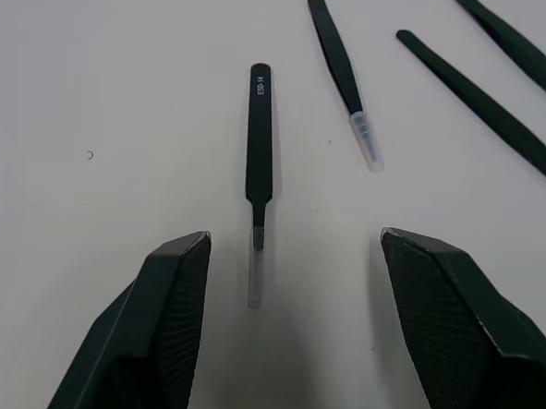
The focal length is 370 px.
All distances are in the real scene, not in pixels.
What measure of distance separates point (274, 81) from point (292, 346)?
11.2 cm

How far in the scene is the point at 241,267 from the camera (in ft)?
0.355

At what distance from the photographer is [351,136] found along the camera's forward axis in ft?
0.462

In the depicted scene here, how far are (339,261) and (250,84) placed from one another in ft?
0.283

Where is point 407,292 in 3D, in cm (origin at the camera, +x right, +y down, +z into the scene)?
(3.1, 2.0, 8.3)

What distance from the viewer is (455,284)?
6.5cm

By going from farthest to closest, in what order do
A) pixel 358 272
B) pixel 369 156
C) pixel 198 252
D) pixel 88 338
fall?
pixel 369 156, pixel 358 272, pixel 198 252, pixel 88 338

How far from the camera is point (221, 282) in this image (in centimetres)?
10.5

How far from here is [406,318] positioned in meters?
0.084

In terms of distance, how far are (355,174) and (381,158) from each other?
13 millimetres

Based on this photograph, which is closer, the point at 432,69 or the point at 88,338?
the point at 88,338

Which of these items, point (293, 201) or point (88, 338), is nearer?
point (88, 338)

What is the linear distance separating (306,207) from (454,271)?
0.059 m

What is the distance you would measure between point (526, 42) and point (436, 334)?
0.169m

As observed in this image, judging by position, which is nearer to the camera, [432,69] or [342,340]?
[342,340]

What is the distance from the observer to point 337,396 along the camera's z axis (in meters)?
0.089

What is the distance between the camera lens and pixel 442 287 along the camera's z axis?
68 mm

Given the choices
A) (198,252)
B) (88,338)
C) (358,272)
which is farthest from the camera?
(358,272)

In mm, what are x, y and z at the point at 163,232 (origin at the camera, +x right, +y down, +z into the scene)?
(-35, 9, 115)

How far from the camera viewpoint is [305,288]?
105mm

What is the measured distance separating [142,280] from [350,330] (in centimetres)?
5.9

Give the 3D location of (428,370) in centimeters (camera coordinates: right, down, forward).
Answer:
(3.1, 3.4, 7.4)

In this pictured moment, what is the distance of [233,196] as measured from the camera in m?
0.123
